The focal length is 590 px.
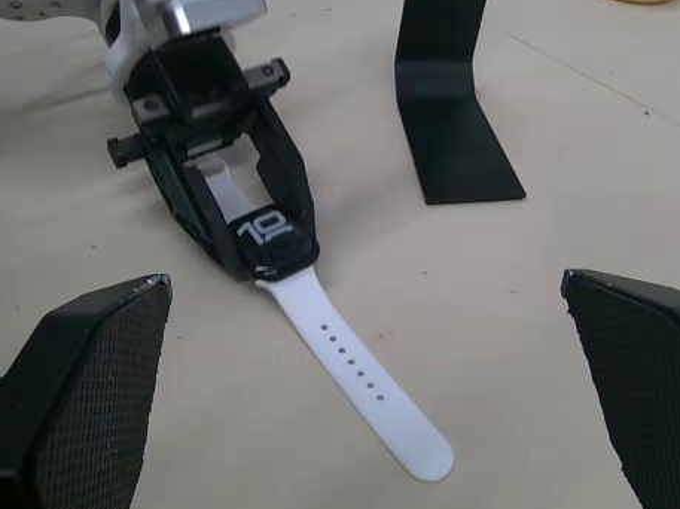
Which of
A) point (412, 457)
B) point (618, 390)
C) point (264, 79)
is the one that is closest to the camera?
point (618, 390)

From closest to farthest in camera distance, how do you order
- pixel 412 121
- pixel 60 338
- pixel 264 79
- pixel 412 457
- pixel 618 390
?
pixel 60 338, pixel 618 390, pixel 412 457, pixel 264 79, pixel 412 121

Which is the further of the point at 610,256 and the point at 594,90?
the point at 594,90

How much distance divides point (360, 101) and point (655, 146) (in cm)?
18.8

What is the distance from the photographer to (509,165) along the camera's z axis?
34.6 cm

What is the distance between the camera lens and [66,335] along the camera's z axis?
7.0 cm

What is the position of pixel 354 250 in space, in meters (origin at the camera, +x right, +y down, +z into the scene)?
(0.007, -0.002, 0.296)

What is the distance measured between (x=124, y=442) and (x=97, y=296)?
21 mm

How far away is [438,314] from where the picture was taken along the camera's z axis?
0.28 meters

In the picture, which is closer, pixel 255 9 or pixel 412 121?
pixel 255 9

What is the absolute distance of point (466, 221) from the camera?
1.048 ft

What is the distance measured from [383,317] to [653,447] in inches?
7.55

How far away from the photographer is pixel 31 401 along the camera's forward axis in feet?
0.20

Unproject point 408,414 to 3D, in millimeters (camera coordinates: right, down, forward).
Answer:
(27, 65, 241)

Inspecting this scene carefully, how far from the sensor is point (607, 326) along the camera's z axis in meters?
0.09

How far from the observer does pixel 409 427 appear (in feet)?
0.78

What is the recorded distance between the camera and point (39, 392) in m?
0.06

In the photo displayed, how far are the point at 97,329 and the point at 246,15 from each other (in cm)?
19.4

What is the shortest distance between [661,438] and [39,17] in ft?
1.07

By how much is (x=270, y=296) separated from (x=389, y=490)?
0.10 metres

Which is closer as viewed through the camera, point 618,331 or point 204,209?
point 618,331

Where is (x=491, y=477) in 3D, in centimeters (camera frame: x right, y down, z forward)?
(5.7, 8.4, 22.8)

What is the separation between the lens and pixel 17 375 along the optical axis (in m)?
0.06
